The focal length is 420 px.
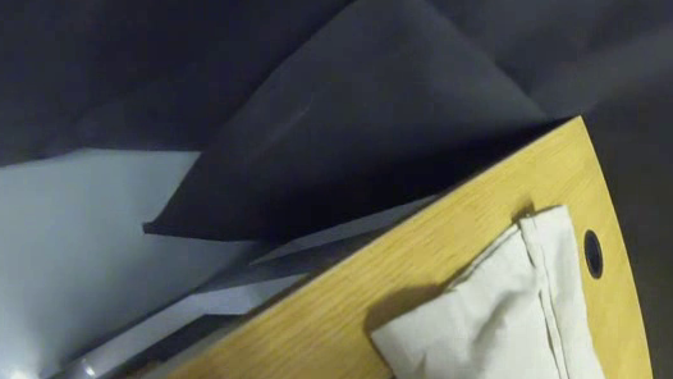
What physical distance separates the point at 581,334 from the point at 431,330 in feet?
0.468

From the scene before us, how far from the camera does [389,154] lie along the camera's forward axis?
0.486 meters

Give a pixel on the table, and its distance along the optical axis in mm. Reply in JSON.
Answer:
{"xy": [280, 357], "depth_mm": 113}

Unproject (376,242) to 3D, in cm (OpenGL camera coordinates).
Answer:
(1.5, -2.3, -15.2)

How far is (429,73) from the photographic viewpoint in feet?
1.229

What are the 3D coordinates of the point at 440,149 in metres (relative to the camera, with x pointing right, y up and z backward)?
(0.118, 0.055, -0.461)

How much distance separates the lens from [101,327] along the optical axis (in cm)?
64.6

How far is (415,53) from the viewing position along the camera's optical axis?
0.358 metres

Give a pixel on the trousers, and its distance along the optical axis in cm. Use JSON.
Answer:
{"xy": [499, 365], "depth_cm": 15.2}

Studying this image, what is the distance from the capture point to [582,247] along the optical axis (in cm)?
27.8

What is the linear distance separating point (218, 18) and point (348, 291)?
14.24 inches

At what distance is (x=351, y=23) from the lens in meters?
0.345

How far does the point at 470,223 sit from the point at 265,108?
12.82 inches

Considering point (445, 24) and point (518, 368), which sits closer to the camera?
point (518, 368)

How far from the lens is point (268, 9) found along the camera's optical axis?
352mm

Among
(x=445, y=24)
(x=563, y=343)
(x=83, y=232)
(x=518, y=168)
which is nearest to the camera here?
(x=563, y=343)

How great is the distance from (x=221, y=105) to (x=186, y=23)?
5.27 inches

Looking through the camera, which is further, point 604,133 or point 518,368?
point 604,133

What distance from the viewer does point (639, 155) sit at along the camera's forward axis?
0.315 meters
